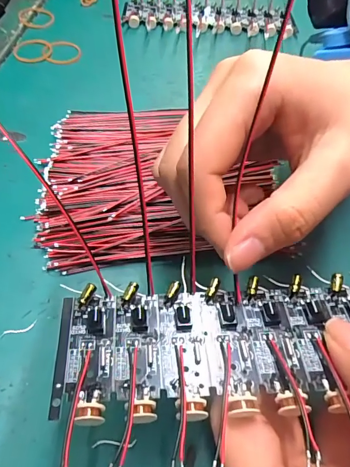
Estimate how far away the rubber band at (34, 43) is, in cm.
31.6
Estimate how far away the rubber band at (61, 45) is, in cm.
31.6
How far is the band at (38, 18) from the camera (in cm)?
34.8
